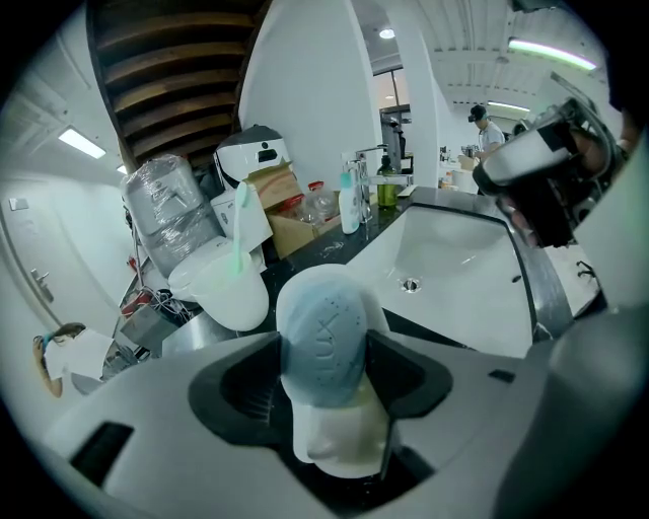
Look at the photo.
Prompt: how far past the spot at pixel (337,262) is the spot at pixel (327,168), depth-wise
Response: about 809 mm

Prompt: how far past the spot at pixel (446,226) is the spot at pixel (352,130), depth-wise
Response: about 392 mm

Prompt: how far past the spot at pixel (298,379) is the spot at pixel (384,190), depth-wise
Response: about 342 mm

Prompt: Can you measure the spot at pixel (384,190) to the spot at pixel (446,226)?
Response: about 222 mm

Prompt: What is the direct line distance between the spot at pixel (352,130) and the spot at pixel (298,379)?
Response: about 1140 mm

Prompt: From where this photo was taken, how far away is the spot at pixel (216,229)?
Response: about 993 mm

